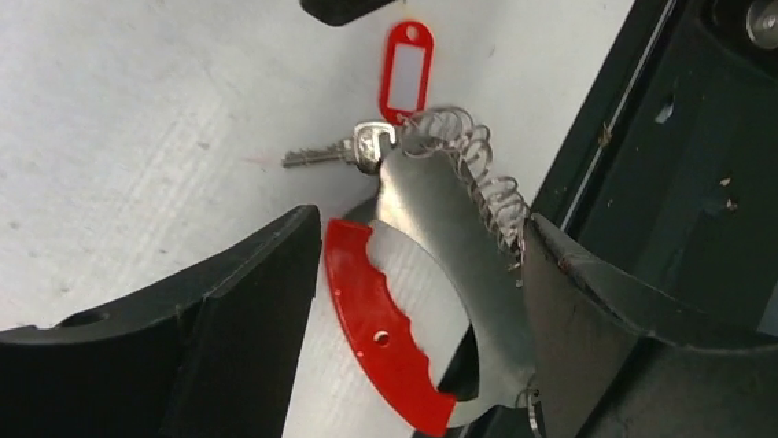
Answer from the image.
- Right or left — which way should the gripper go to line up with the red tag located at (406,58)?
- Left
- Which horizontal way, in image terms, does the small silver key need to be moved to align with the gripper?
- Right
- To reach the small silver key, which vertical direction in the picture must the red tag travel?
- Down
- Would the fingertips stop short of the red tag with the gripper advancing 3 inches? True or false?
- True
